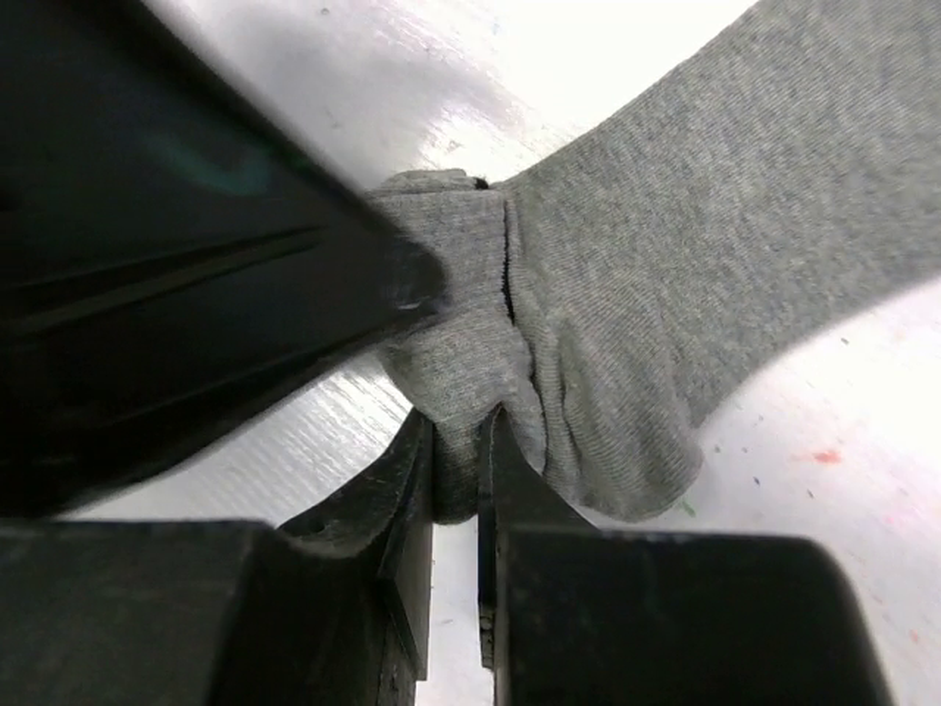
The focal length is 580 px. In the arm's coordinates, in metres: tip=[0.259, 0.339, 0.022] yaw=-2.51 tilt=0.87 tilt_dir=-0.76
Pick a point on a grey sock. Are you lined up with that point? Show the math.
Grey sock: at (759, 199)
Going straight down, the gripper lands at: (461, 421)
Error right in the image ≈ 0.074 m
Error up in the image ≈ 0.056 m
Image right, in the arm's axes = (cos(yaw), sin(yaw)) = (cos(-2.51), sin(-2.51)) = (-0.807, -0.590)
Image up, in the arm's axes = (-sin(yaw), cos(yaw)) = (0.590, -0.807)
Move = error right × image right + error up × image up = 0.074 × (-0.807, -0.590) + 0.056 × (0.590, -0.807) = (-0.027, -0.089) m
Goal = tip + move = (0.259, 0.339) + (-0.027, -0.089) = (0.232, 0.250) m
Distance to move = √((-0.027)² + (-0.089)²) = 0.093 m
Lined up (within 0.02 m)? 0.093 ≥ 0.02, so no
